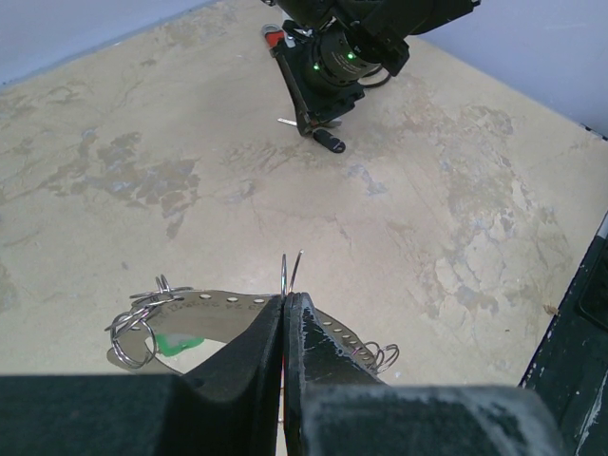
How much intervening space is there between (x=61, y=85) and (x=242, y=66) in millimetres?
252

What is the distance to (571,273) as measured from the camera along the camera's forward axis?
468 millimetres

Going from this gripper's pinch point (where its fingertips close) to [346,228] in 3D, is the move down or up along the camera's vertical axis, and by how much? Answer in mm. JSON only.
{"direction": "up", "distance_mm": 25}

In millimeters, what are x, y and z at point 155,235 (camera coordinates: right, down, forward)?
(-159, 8, 442)

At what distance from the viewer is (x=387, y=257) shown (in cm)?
45.5

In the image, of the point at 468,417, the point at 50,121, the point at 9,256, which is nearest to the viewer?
the point at 468,417

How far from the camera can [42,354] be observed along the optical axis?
1.183 ft

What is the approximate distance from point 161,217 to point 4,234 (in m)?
0.155

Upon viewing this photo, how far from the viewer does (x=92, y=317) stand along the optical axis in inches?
15.12

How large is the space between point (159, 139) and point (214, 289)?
0.226 m

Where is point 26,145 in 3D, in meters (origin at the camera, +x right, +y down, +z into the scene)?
(-0.333, -0.098, 0.494)

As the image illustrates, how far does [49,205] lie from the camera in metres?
0.449

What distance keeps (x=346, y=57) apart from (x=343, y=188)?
0.582 feet

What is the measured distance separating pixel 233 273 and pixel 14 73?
446 millimetres

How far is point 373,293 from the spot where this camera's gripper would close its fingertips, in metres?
0.294

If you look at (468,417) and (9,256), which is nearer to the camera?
(468,417)

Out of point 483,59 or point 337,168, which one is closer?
point 337,168

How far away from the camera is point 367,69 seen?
376mm

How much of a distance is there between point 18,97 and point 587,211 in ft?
2.507

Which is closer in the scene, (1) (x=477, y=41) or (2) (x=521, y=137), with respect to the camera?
(2) (x=521, y=137)

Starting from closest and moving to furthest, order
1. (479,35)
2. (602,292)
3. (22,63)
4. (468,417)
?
(468,417), (602,292), (22,63), (479,35)

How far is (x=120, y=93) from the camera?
565 mm

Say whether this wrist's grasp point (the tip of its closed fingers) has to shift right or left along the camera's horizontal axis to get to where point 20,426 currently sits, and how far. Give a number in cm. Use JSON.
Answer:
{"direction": "left", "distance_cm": 1.7}

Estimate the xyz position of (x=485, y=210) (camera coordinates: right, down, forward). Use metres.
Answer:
(0.231, -0.022, 0.510)

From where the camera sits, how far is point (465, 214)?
19.79 inches

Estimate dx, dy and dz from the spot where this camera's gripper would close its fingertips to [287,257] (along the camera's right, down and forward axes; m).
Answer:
(-0.013, 0.007, 0.295)

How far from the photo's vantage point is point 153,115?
545mm
